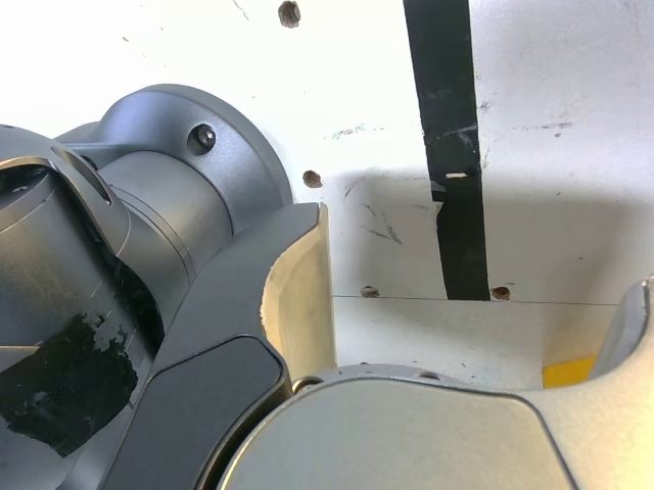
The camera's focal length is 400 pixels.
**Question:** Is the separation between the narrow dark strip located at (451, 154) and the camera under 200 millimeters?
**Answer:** yes

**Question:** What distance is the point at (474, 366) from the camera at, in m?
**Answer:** Looks like 0.225 meters.

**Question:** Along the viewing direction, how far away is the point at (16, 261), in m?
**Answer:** Roughly 0.103 meters.

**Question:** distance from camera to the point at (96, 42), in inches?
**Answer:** I'd estimate 7.0 inches.

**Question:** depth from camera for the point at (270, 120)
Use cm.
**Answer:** Around 17.3 centimeters.

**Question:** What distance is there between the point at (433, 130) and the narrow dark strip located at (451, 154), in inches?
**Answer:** That's roughly 0.5 inches.

